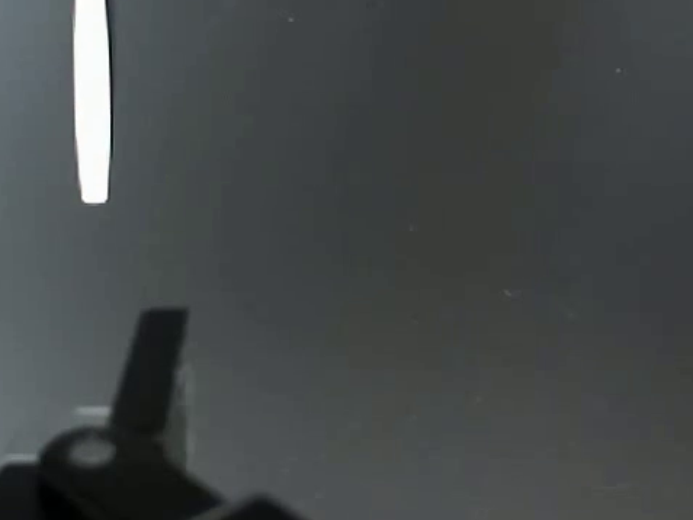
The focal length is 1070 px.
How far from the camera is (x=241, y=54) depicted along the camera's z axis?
1.397 feet

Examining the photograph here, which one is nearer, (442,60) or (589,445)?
(442,60)

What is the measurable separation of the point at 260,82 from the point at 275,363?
136 mm

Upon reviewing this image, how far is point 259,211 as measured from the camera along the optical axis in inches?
18.05

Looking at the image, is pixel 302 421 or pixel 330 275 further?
pixel 302 421

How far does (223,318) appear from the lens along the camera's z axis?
0.48m

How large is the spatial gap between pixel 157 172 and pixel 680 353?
11.08 inches

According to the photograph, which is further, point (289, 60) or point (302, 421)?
point (302, 421)

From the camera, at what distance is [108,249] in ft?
1.47

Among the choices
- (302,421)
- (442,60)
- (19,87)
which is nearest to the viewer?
(19,87)

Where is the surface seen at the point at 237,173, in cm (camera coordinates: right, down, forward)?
(-4.6, -3.7, 44.8)

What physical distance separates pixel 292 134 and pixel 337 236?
53mm

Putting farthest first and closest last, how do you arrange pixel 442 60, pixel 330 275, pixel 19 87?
pixel 330 275
pixel 442 60
pixel 19 87

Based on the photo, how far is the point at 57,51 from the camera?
40.8 centimetres

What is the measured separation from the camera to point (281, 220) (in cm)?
46.2

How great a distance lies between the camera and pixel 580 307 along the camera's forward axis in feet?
1.71

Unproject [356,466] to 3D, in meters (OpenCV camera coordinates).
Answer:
(0.004, 0.102, 0.531)

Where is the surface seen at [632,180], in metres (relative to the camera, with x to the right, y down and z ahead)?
(0.131, -0.037, 0.496)

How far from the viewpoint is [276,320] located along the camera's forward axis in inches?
19.05

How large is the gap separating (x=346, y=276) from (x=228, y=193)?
6.9 centimetres

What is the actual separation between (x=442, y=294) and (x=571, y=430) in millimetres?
114

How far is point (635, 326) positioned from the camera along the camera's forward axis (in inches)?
21.02

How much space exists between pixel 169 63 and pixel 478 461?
261 mm
